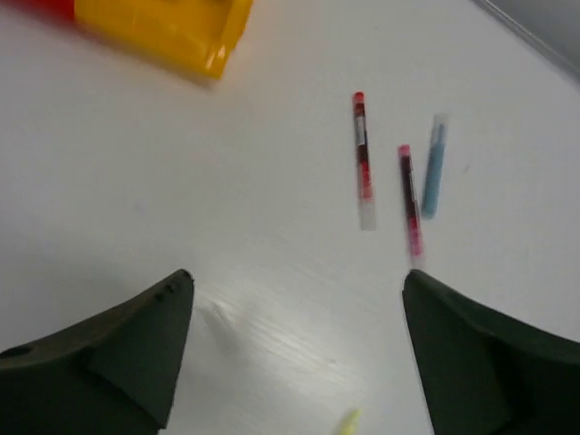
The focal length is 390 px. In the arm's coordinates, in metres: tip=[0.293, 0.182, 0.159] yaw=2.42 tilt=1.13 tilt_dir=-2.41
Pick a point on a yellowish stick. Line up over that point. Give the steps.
Yellowish stick: pixel (343, 434)
Spot straight below the gripper: (246, 305)
Error right in the image ≈ 0.079 m
Error up in the image ≈ -0.097 m
Image right, in the arm's axes = (cos(yaw), sin(yaw)) = (cos(2.42), sin(2.42)) = (-0.751, 0.661)
Image up, in the arm's axes = (-sin(yaw), cos(yaw)) = (-0.661, -0.751)
Move = error right × image right + error up × image up = 0.079 × (-0.751, 0.661) + (-0.097) × (-0.661, -0.751) = (0.005, 0.125) m
Goal = tip + move = (0.293, 0.182) + (0.005, 0.125) = (0.298, 0.307) m
Distance to move = √(0.005² + 0.125²) = 0.125 m
Lined up before moving (within 0.02 m)? 0.125 ≥ 0.02, so no
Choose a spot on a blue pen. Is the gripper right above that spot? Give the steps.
Blue pen: pixel (433, 165)
Spot straight below the gripper: (246, 305)
Error right in the image ≈ 0.177 m
Error up in the image ≈ 0.135 m
Image right, in the arm's axes = (cos(yaw), sin(yaw)) = (cos(2.42), sin(2.42)) = (-0.751, 0.661)
Image up, in the arm's axes = (-sin(yaw), cos(yaw)) = (-0.661, -0.751)
Move = error right × image right + error up × image up = 0.177 × (-0.751, 0.661) + 0.135 × (-0.661, -0.751) = (-0.222, 0.016) m
Goal = tip + move = (0.293, 0.182) + (-0.222, 0.016) = (0.071, 0.198) m
Distance to move = √((-0.222)² + 0.016²) = 0.223 m
Lined up (within 0.02 m)? 0.223 ≥ 0.02, so no
